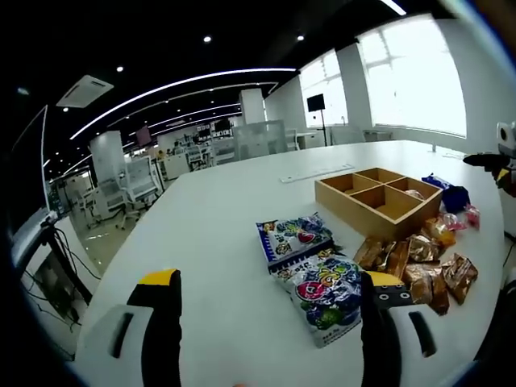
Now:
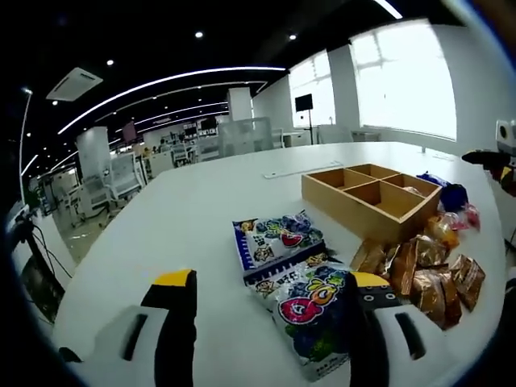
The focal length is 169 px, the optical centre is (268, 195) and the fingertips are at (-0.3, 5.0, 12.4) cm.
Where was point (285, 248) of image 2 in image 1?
[300, 244]
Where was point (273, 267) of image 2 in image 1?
[291, 259]
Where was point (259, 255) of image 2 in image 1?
[280, 250]
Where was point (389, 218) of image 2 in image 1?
[386, 219]
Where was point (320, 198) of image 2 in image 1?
[330, 202]
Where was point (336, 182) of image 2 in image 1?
[345, 186]
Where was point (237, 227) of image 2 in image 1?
[260, 228]
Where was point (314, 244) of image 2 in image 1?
[324, 241]
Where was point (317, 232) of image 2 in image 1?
[327, 231]
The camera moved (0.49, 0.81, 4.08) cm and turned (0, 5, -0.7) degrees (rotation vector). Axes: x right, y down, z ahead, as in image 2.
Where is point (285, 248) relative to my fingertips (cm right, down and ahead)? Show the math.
Match in image 1: (300, 244)
Lens distortion: small
With the camera's turn undone = (300, 244) rotated by (0, -5, 0.7) degrees = (284, 244)
Shift in y = 244 - 248 = -4 px, too small to triangulate
Depth ≈ 16.2 cm
Right of the camera ≈ 1.7 cm
Down from the camera ≈ 5.3 cm
Offset = (right, down, depth) - fingertips = (1.7, 5.3, 16.2) - (-0.3, 5.0, 12.4) = (2.0, 0.3, 3.8) cm
Between the fingers? no
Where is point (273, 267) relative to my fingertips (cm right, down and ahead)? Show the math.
Match in image 1: (291, 259)
Lens distortion: small
With the camera's turn undone = (291, 259) rotated by (0, -5, 0.7) degrees = (275, 259)
Shift in y = 259 - 267 = -8 px, too small to triangulate
Depth ≈ 14.3 cm
Right of the camera ≈ 0.5 cm
Down from the camera ≈ 6.5 cm
Offset = (right, down, depth) - fingertips = (0.5, 6.5, 14.3) - (-0.3, 5.0, 12.4) = (0.8, 1.5, 1.9) cm
Between the fingers? no
